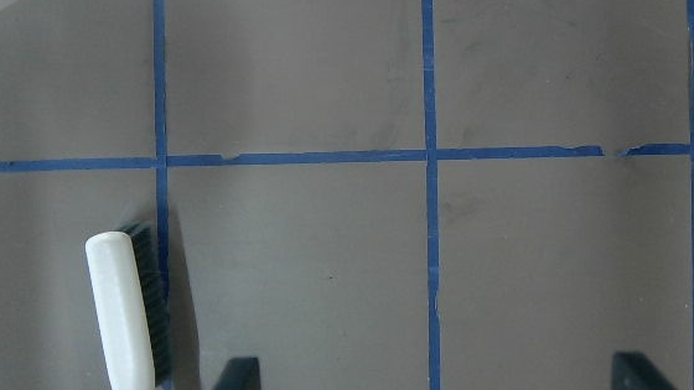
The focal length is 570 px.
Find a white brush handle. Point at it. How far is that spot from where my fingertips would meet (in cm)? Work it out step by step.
Where the fingertips would meet: pixel (434, 371), depth ≈ 16.0 cm
White brush handle: pixel (110, 255), depth ≈ 46.6 cm
Forward = object depth - fingertip depth = 46.6 - 16.0 = 30.6 cm
Right of the fingertips ≈ -24.3 cm
Down from the fingertips ≈ 2.1 cm
Distance = √(forward² + right² + down²) = √(30.6² + (-24.3)² + 2.1²) = 39.1 cm
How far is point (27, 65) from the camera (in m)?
0.517
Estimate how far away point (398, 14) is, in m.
0.513
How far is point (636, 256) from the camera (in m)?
0.513
